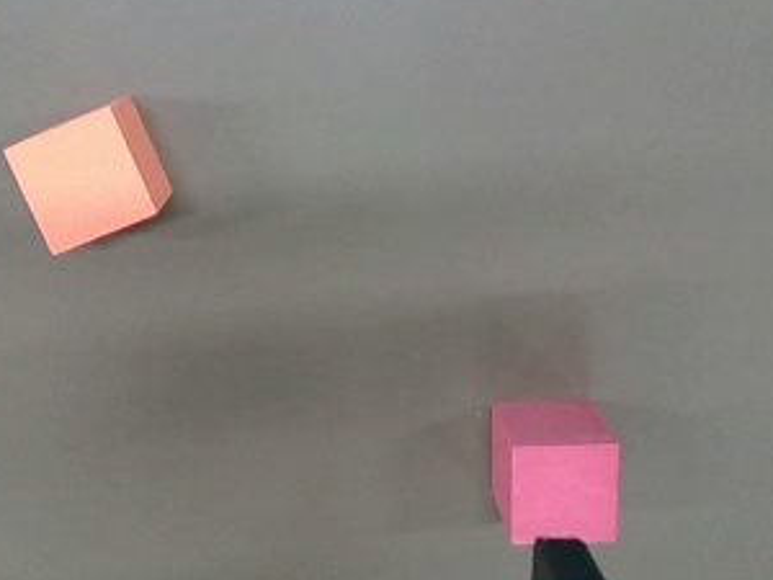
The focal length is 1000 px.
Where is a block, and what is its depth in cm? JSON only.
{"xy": [94, 181], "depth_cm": 50.0}
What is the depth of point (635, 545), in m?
0.611
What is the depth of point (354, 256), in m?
0.573
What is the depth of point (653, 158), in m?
0.562
